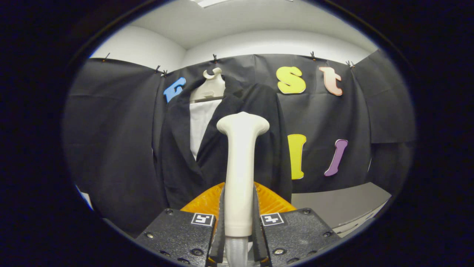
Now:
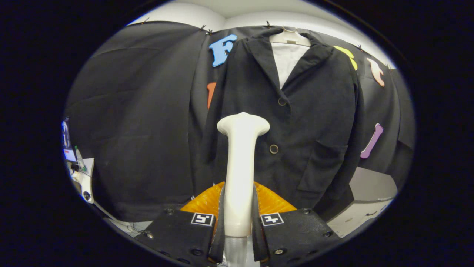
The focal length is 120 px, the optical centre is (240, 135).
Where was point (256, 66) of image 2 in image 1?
[175, 139]
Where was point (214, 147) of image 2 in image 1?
[169, 201]
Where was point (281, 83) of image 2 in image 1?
[196, 153]
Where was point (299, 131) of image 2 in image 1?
hidden
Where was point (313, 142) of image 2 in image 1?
hidden
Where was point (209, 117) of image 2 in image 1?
[159, 179]
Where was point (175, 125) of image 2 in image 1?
[145, 174]
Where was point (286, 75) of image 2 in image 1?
[199, 144]
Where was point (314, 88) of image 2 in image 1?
[223, 156]
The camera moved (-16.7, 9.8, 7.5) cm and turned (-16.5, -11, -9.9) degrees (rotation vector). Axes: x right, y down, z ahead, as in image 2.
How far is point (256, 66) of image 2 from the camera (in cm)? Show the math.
In image 1: (175, 139)
Lens distortion: too large to triangulate
Estimated depth ≈ 26.9 cm
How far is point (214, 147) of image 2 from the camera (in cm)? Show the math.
In image 1: (169, 201)
Lens distortion: too large to triangulate
Estimated depth ≈ 38.5 cm
